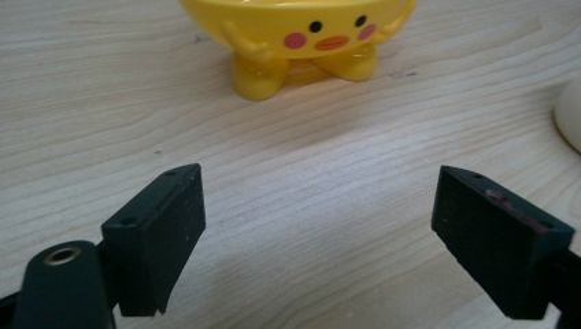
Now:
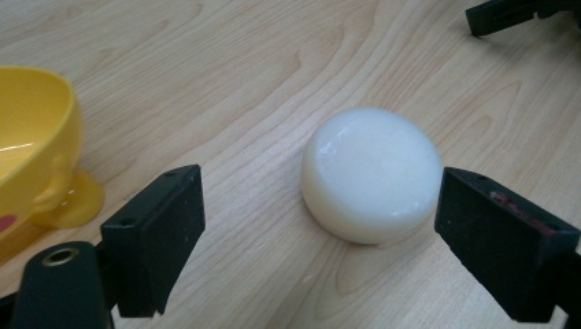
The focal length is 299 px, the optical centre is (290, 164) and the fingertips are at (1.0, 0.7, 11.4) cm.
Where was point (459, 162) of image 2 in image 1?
out of view
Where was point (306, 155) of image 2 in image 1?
out of view
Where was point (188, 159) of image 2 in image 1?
[440, 66]
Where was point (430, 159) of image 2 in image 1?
out of view
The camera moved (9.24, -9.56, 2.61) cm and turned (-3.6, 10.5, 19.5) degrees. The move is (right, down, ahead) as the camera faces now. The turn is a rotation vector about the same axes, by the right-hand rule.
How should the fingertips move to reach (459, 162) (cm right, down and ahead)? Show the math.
Same point in image 1: out of view, so can't triangulate
Depth ≈ 18.1 cm
Right of the camera = (x − centre x) × depth ÷ focal length = (459 − 290) × 18.1 ÷ 299 = 10.2 cm
Down from the camera = (y − centre y) × depth ÷ focal length = (162 − 164) × 18.1 ÷ 299 = -0.1 cm
Offset = (right, down, depth) − fingertips = (10.2, -0.1, 18.1) − (1.0, 0.7, 11.4) = (9.2, -0.8, 6.7) cm
Between the fingers? no
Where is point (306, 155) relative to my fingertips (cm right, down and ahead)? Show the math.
Same point in image 1: out of view, so can't triangulate
Depth ≈ 14.1 cm
Right of the camera = (x − centre x) × depth ÷ focal length = (306 − 290) × 14.1 ÷ 299 = 0.8 cm
Down from the camera = (y − centre y) × depth ÷ focal length = (155 − 164) × 14.1 ÷ 299 = -0.4 cm
Offset = (right, down, depth) − fingertips = (0.8, -0.4, 14.1) − (1.0, 0.7, 11.4) = (-0.2, -1.1, 2.7) cm
Between the fingers? no
